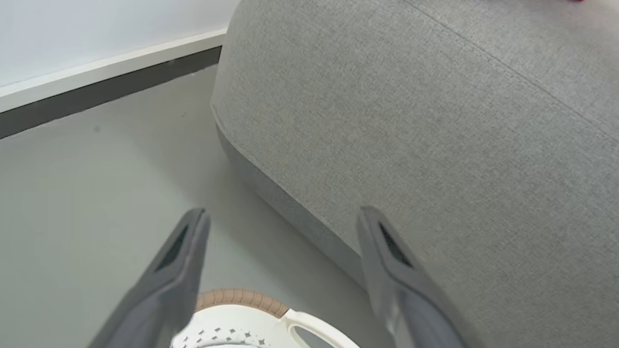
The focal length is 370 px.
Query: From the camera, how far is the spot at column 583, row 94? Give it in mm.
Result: The spot at column 583, row 94 lies at roughly 280 millimetres from the camera.
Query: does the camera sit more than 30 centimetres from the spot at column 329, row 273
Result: yes
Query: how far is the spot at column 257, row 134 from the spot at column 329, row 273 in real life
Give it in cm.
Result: The direct distance between the spot at column 329, row 273 and the spot at column 257, row 134 works out to 21.5 centimetres.
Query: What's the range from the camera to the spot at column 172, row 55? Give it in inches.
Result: The range from the camera to the spot at column 172, row 55 is 23.6 inches.
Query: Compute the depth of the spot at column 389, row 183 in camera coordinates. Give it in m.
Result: From the viewpoint of this photo, the spot at column 389, row 183 is 0.334 metres away.
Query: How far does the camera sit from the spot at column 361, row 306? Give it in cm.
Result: Looking through the camera, the spot at column 361, row 306 is about 47.6 centimetres away.
